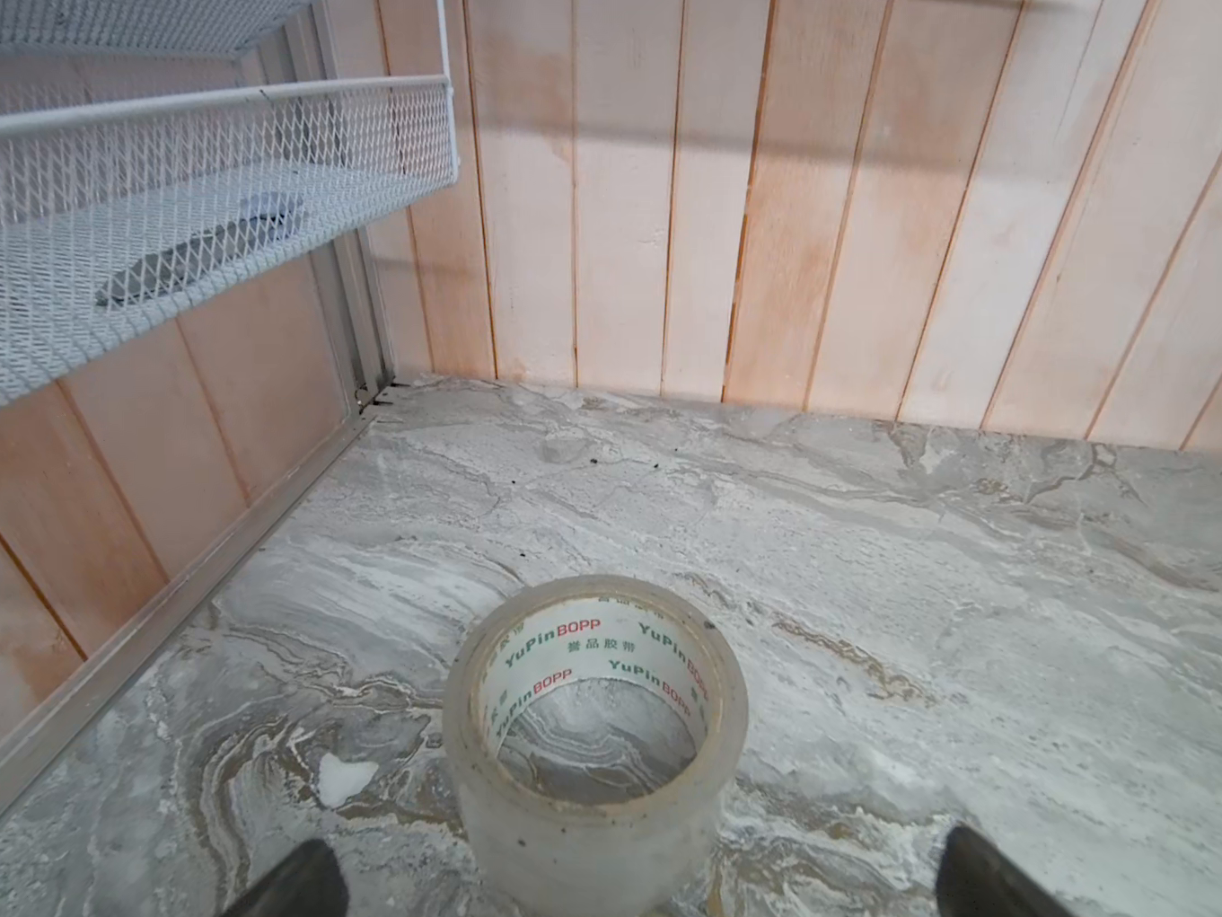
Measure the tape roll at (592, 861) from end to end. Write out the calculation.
Real size ≈ 8.7 cm
Edges: (444, 704), (724, 786)
Size in pixels = √((724 − 444)² + (786 − 704)²) = 292 px
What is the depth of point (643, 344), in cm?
45.0
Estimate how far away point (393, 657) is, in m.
0.26
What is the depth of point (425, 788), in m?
0.21
